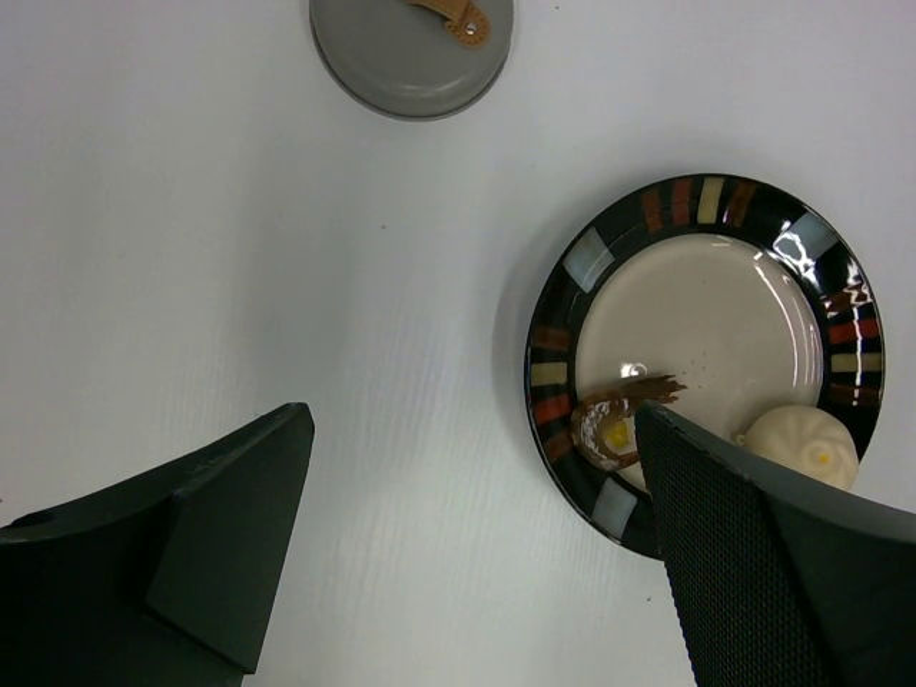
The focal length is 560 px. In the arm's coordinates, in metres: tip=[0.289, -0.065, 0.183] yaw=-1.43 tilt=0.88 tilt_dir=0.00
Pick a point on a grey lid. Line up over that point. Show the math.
Grey lid: pixel (390, 50)
Going straight down, the gripper lands at: (420, 378)
Offset right in the image ≈ -0.017 m
Offset up in the image ≈ 0.170 m
Image right, in the arm's axes = (cos(yaw), sin(yaw)) = (cos(-1.43), sin(-1.43)) = (0.140, -0.990)
Image up, in the arm's axes = (-sin(yaw), cos(yaw)) = (0.990, 0.140)
Move = offset right · image right + offset up · image up = -0.017 · (0.140, -0.990) + 0.170 · (0.990, 0.140) = (0.166, 0.041) m
Goal = tip + move = (0.289, -0.065) + (0.166, 0.041) = (0.455, -0.024) m
Distance to move = √(0.166² + 0.041²) = 0.171 m
Already lined up (within 0.02 m)? 0.171 ≥ 0.02, so no
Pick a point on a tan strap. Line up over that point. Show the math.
Tan strap: pixel (465, 22)
Going straight down, the gripper lands at: (420, 378)
Offset right in the image ≈ 0.021 m
Offset up in the image ≈ 0.184 m
Image right, in the arm's axes = (cos(yaw), sin(yaw)) = (cos(-1.43), sin(-1.43)) = (0.140, -0.990)
Image up, in the arm's axes = (-sin(yaw), cos(yaw)) = (0.990, 0.140)
Move = offset right · image right + offset up · image up = 0.021 · (0.140, -0.990) + 0.184 · (0.990, 0.140) = (0.185, 0.005) m
Goal = tip + move = (0.289, -0.065) + (0.185, 0.005) = (0.474, -0.060) m
Distance to move = √(0.185² + 0.005²) = 0.185 m
Already lined up (within 0.02 m)? 0.185 ≥ 0.02, so no
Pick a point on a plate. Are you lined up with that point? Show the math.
Plate: pixel (707, 279)
Going straight down, the gripper lands at: (420, 378)
Offset right in the image ≈ 0.170 m
Offset up in the image ≈ 0.057 m
Image right, in the arm's axes = (cos(yaw), sin(yaw)) = (cos(-1.43), sin(-1.43)) = (0.140, -0.990)
Image up, in the arm's axes = (-sin(yaw), cos(yaw)) = (0.990, 0.140)
Move = offset right · image right + offset up · image up = 0.170 · (0.140, -0.990) + 0.057 · (0.990, 0.140) = (0.080, -0.160) m
Goal = tip + move = (0.289, -0.065) + (0.080, -0.160) = (0.369, -0.225) m
Distance to move = √(0.080² + (-0.160)²) = 0.179 m
Lined up (within 0.02 m)? 0.179 ≥ 0.02, so no
